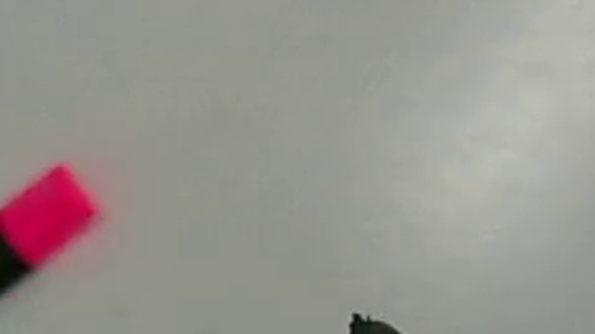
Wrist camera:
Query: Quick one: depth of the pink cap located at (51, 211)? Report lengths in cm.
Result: 36.7 cm
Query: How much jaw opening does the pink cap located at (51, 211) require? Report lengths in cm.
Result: 3.5 cm
